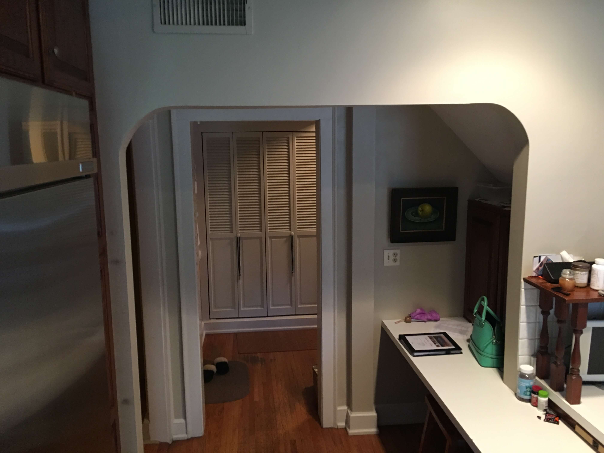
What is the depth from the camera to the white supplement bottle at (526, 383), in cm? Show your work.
Opposite edges: (527, 364), (522, 401)
Actual size across the view: about 15.1 cm
Apparent size = sqrt((527 - 522)^2 + (401 - 364)^2) = 37 px
Focal length: about 480 px
Distance = focal length * actual size / apparent size = 480 * 15.1 / 37 = 195.9 cm
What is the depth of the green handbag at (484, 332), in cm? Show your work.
Opposite edges: (485, 295), (485, 367)
Actual size across the view: about 34.9 cm
Apparent size = 367 - 295 = 72 px
Distance = focal length * actual size / apparent size = 480 * 34.9 / 72 = 232.7 cm
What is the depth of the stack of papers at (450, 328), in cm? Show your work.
Opposite edges: (433, 325), (472, 329)
Actual size across the view: about 23.6 cm
Apparent size = sqrt((472 - 433)^2 + (329 - 325)^2) = 39 px
Distance = focal length * actual size / apparent size = 480 * 23.6 / 39 = 290.5 cm
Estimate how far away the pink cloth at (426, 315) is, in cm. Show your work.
Opposite edges: (409, 313), (440, 317)
Actual size across the view: about 19.0 cm
Apparent size = sqrt((440 - 409)^2 + (317 - 313)^2) = 31 px
Distance = focal length * actual size / apparent size = 480 * 19.0 / 31 = 294.2 cm
